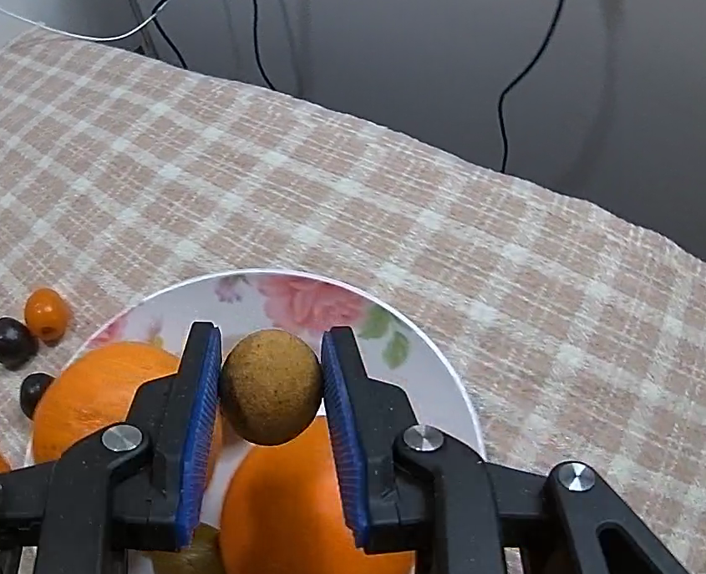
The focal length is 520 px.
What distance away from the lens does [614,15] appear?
29.1cm

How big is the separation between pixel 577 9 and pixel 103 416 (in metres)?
0.37

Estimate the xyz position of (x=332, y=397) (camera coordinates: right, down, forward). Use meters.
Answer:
(-0.004, 0.023, 0.106)

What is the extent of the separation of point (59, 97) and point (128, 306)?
21.8 cm

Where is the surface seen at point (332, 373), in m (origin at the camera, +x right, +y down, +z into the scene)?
(-0.004, 0.019, 0.110)

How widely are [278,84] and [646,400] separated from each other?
0.48 meters

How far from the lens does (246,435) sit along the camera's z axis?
0.388 feet

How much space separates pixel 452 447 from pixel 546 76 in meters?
0.36

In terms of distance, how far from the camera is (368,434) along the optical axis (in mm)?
89

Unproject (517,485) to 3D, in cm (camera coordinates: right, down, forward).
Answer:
(2.9, 3.5, 8.2)

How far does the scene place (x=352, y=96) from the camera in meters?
0.50

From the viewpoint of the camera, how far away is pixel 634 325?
0.23 meters

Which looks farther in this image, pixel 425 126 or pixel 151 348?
pixel 425 126

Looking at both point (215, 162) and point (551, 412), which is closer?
point (551, 412)

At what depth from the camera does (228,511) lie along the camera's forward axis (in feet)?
0.49

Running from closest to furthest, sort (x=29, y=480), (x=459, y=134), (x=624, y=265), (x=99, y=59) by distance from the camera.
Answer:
(x=29, y=480) → (x=624, y=265) → (x=99, y=59) → (x=459, y=134)

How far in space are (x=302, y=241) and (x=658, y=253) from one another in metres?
0.20

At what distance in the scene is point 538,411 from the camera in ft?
0.71

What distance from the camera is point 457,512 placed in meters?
0.07

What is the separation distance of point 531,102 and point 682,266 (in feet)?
0.69

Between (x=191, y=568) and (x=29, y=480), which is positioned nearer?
(x=29, y=480)

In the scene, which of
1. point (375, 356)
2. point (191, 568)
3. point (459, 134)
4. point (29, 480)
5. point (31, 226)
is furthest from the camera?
point (459, 134)

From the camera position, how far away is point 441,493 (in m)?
0.07
